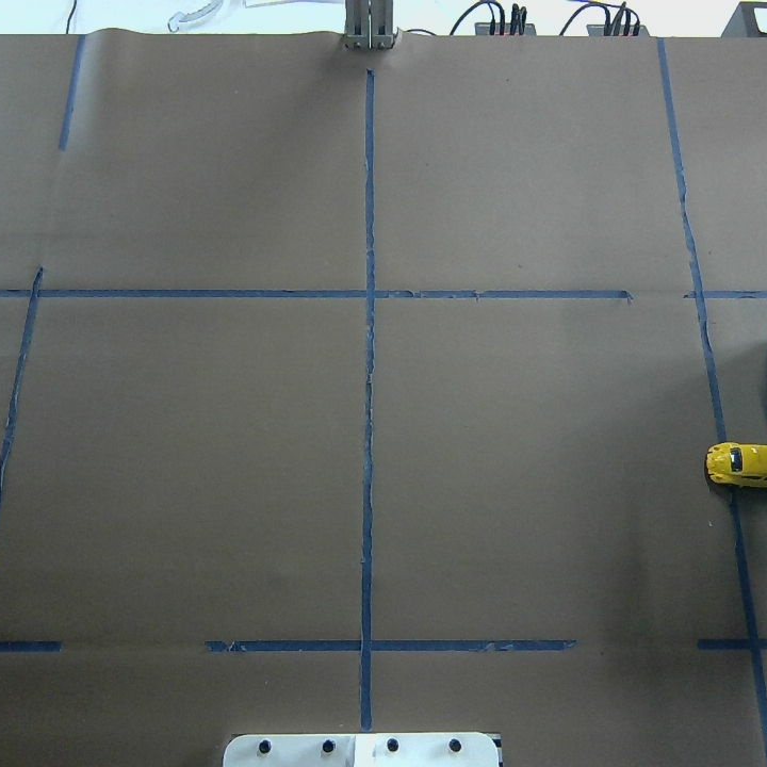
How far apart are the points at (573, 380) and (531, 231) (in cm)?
20.2
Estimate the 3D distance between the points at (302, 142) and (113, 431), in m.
0.442
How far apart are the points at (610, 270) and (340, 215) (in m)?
0.341
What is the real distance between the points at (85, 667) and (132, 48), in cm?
79.6
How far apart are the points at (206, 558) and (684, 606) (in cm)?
50.2
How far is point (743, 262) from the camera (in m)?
0.917
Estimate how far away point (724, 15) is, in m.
1.188
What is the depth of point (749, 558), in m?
0.791
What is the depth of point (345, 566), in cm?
78.8
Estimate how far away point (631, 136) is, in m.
0.981
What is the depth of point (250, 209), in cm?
93.8
